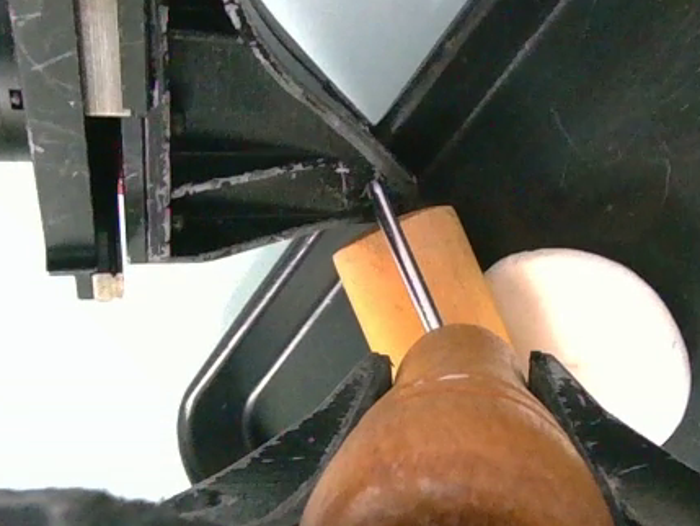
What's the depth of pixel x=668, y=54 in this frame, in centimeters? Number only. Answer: 18.9
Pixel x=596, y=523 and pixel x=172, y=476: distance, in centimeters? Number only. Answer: 29.5
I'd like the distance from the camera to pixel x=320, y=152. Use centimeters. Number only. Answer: 19.9
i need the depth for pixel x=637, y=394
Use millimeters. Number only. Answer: 198
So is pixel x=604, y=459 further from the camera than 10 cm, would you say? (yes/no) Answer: no
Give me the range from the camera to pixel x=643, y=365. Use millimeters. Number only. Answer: 195
